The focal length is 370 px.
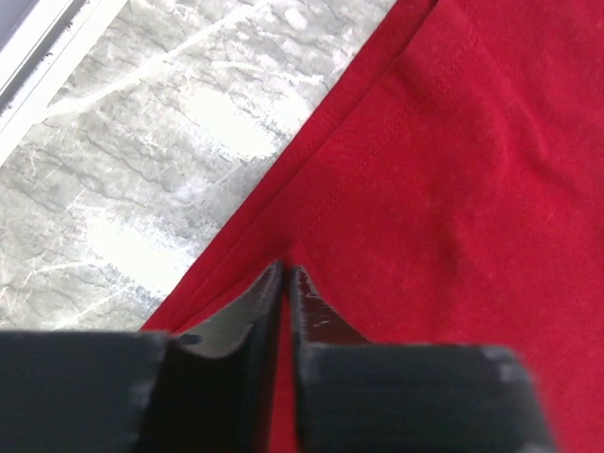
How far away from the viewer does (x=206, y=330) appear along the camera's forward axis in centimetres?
8.1

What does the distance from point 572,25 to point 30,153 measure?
0.245m

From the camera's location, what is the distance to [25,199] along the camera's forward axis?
15.1 centimetres

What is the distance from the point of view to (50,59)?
0.145 m

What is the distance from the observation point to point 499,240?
0.179 meters

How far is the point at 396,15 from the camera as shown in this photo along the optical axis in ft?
0.524

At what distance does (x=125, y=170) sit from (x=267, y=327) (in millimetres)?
100

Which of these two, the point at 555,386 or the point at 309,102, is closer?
the point at 309,102

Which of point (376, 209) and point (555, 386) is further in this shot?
point (555, 386)

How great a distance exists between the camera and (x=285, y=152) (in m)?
0.161

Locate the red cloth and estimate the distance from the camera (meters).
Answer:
(453, 189), 0.172 meters

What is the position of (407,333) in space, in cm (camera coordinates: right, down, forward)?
(5.2, 5.1, 17.8)

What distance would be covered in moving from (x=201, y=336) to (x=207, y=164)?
9.7 cm

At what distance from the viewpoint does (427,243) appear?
0.569ft

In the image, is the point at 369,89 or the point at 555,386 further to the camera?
the point at 555,386

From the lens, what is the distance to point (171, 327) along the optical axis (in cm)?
16.2

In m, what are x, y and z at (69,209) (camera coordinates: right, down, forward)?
(-0.097, -0.008, 0.153)

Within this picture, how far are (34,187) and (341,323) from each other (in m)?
0.141
